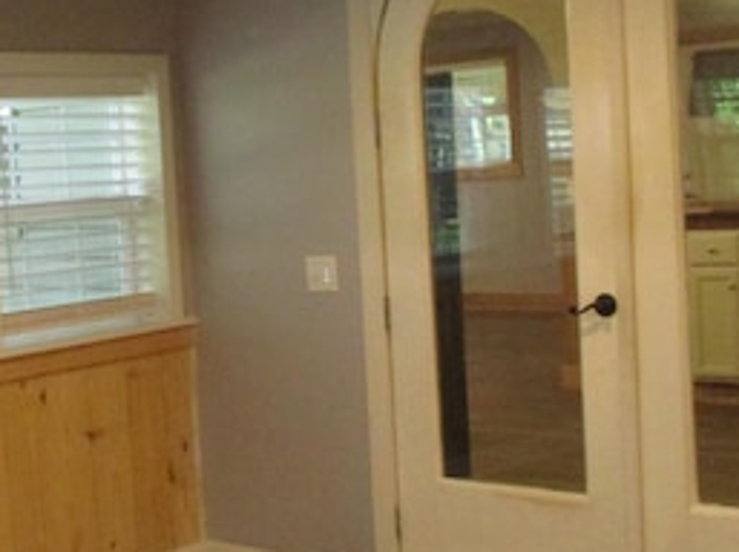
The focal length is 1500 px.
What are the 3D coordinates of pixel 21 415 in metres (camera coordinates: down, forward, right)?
(0.44, 4.60, -1.08)

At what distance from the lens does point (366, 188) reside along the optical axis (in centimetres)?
474

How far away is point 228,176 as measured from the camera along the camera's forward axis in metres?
5.11

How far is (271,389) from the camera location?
5.07 meters

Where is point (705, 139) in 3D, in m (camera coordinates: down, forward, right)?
(-0.36, 4.15, 0.88)

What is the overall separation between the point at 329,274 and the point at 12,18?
4.25 feet

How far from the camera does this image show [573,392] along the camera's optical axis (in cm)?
440

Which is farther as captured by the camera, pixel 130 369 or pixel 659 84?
pixel 130 369

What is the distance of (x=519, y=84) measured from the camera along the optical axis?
4422 millimetres

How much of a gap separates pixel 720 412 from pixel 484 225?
2.83 feet

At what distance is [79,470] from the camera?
189 inches

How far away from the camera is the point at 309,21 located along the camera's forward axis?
4.83m

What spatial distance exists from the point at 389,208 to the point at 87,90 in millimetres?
1085

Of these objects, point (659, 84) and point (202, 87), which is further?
point (202, 87)

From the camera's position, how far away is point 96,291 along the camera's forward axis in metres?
4.96

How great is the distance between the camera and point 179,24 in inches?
204

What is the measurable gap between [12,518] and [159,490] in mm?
659

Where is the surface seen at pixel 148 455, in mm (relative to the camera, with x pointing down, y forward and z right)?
(611, 5058, -749)

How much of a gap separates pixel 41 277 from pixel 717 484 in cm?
213

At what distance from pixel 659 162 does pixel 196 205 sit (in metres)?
1.70

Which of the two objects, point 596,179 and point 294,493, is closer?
point 596,179
